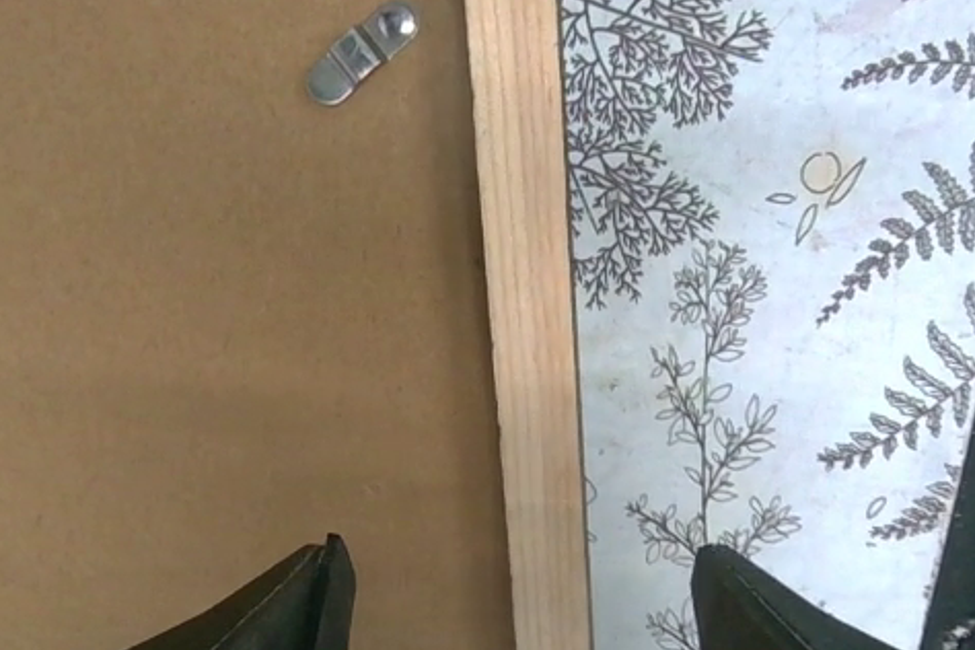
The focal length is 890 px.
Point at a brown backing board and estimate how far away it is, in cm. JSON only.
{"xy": [73, 299], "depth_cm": 17.0}
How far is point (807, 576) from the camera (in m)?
0.187
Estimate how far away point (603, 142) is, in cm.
16.6
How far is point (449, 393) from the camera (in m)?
0.171
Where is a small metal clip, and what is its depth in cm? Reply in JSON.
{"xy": [369, 44], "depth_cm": 15.4}
